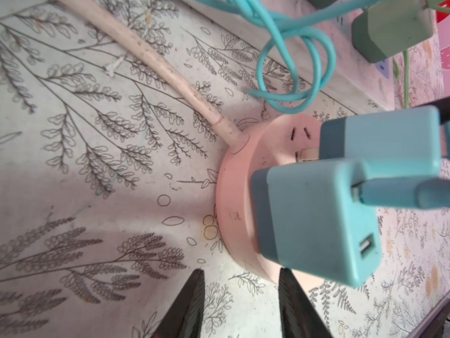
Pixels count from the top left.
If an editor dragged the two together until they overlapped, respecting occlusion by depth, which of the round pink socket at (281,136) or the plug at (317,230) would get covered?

The round pink socket.

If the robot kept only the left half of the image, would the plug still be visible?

No.

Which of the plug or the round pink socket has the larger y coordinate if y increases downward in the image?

The plug.

